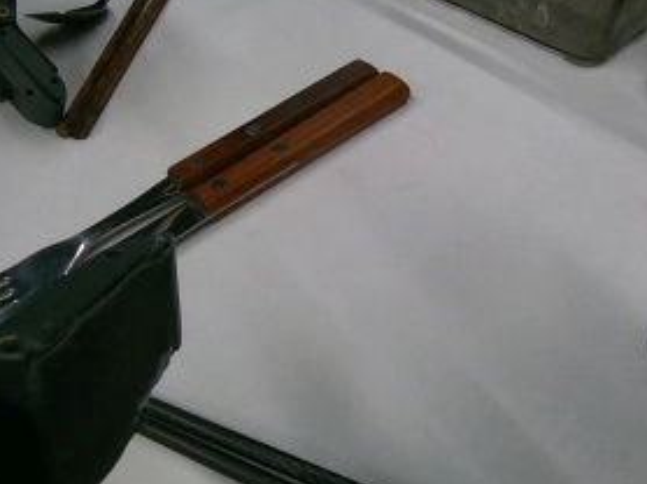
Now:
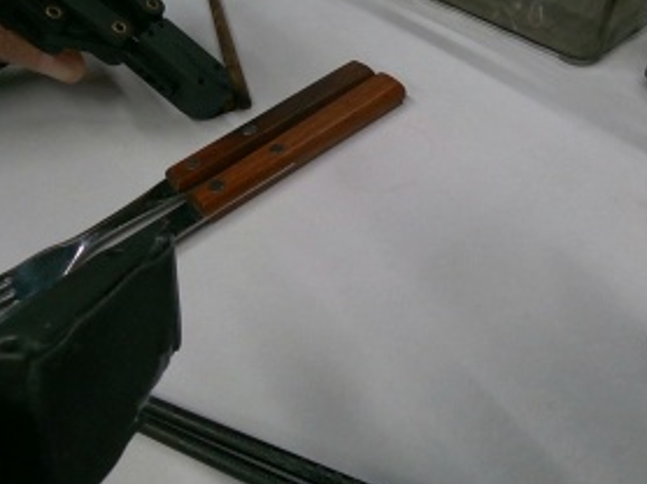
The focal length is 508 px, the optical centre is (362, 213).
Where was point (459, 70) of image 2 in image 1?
[463, 70]
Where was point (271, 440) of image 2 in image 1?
[273, 443]
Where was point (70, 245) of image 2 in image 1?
[71, 244]
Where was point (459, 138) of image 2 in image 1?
[464, 138]
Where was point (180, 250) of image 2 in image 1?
[180, 250]
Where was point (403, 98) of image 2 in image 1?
[408, 98]
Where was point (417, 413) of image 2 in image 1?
[422, 416]
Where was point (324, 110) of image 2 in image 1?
[328, 109]
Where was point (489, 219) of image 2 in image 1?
[494, 221]
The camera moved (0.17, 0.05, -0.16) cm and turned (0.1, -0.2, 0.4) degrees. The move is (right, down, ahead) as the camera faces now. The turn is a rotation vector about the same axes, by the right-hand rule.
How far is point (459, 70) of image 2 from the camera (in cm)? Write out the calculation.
In image 1: (463, 70)
Lens distortion: small
Without the rotation = (463, 70) rotated by (-0.1, 0.2, -0.4) degrees = (464, 70)
Disparity in x = 464 - 459 = 5 px, too small to triangulate
Depth ≈ 22.9 cm
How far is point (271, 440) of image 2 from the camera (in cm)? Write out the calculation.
In image 1: (273, 443)
Lens distortion: small
Without the rotation = (273, 443) rotated by (-0.1, 0.2, -0.4) degrees = (276, 445)
Disparity in x = 276 - 271 = 5 px, too small to triangulate
Depth ≈ 13.5 cm
